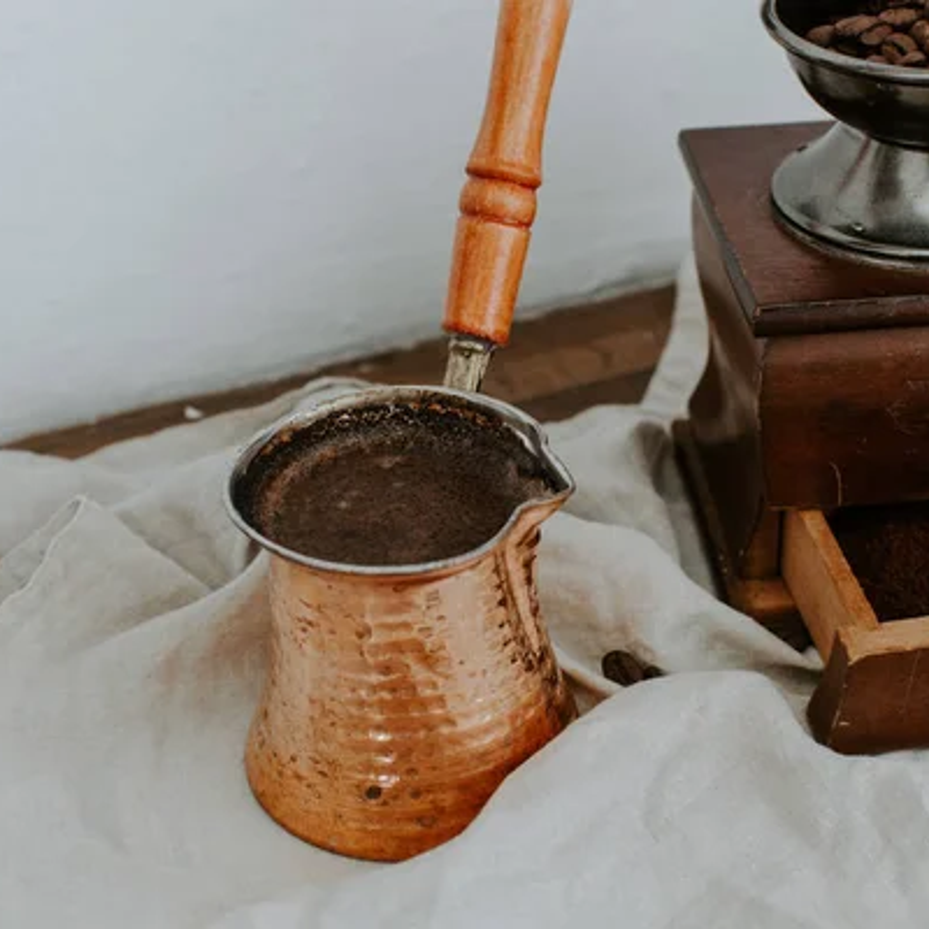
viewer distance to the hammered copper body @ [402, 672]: 57.6 centimeters
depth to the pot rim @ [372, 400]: 61.5 centimeters
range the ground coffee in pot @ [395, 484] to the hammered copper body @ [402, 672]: 5.1 centimeters
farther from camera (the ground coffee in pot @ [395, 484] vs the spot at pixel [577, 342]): the spot at pixel [577, 342]
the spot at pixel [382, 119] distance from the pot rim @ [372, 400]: 19.3 centimeters
